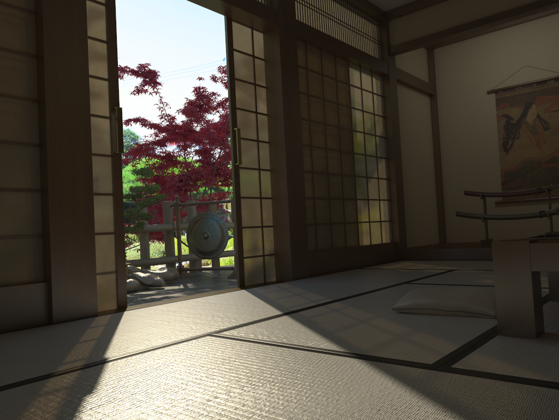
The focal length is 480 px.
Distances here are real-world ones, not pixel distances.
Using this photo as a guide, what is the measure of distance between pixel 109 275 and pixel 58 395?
1.77 meters

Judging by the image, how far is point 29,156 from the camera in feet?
8.68

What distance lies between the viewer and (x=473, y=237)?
6.57 meters

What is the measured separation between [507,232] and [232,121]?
165 inches

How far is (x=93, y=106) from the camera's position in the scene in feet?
10.1

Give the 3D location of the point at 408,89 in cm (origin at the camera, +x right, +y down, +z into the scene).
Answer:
(170, -158, 636)

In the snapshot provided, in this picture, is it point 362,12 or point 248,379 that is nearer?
point 248,379

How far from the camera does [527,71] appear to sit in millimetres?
6137

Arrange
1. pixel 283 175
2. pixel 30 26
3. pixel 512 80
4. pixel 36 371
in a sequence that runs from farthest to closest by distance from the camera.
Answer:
pixel 512 80 > pixel 283 175 > pixel 30 26 > pixel 36 371

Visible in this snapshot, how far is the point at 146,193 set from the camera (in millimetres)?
5500

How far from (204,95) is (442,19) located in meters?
3.85

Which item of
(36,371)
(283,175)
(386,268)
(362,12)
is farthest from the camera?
(362,12)

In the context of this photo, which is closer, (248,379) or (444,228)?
(248,379)

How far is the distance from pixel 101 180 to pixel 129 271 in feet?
8.62

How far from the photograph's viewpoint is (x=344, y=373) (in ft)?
4.73

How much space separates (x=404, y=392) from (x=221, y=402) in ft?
1.55

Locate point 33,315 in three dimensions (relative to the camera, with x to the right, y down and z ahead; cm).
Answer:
(-130, 56, 256)

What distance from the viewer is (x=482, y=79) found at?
6.49 meters

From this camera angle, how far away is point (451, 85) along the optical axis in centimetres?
676

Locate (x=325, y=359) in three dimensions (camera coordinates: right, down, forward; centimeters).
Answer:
(15, 49, 160)

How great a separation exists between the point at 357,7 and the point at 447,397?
16.7 ft

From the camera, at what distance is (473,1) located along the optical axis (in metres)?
5.24

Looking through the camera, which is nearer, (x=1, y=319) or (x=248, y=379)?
(x=248, y=379)
